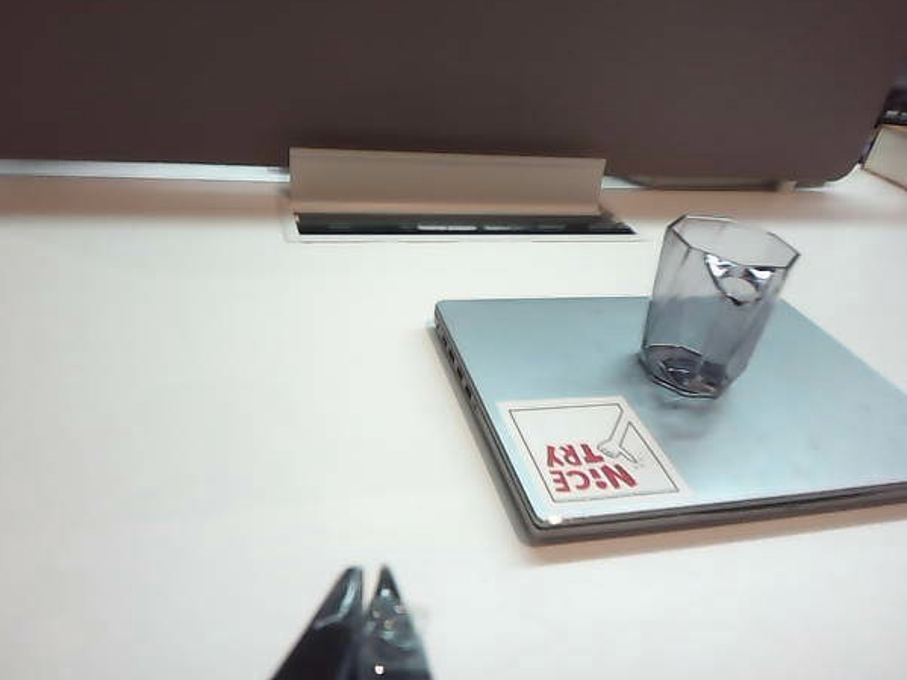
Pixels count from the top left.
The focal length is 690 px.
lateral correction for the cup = right
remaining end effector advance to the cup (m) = 0.313
